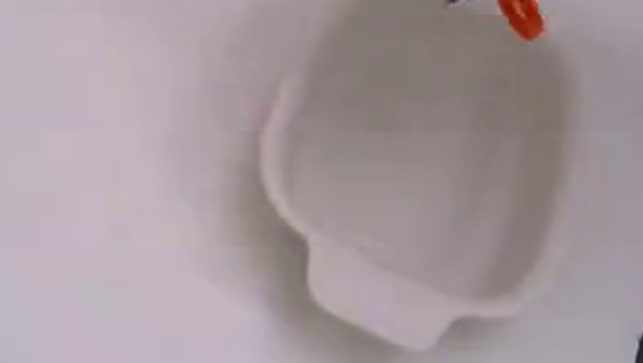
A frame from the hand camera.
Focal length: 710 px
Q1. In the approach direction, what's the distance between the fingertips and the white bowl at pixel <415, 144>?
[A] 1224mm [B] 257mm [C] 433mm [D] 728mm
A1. [B] 257mm

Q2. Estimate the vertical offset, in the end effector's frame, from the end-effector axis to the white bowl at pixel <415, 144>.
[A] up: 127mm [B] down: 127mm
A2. [B] down: 127mm

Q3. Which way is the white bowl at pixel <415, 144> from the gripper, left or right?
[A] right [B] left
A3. [A] right

